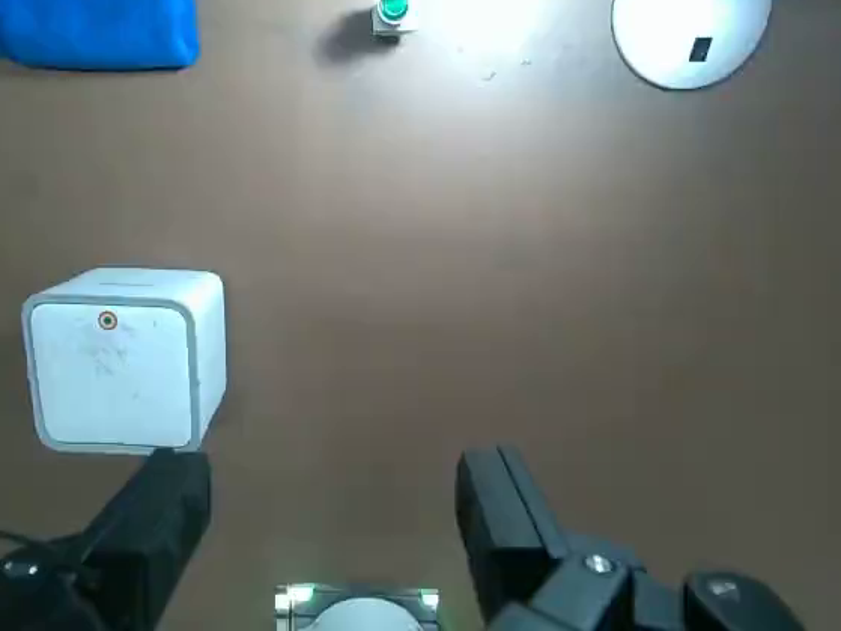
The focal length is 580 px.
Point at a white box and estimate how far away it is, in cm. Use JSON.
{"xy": [124, 341], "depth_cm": 49.0}
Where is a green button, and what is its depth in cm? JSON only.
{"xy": [394, 5], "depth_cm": 45.8}
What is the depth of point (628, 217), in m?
0.58
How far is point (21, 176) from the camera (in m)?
0.57
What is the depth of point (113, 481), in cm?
66.8
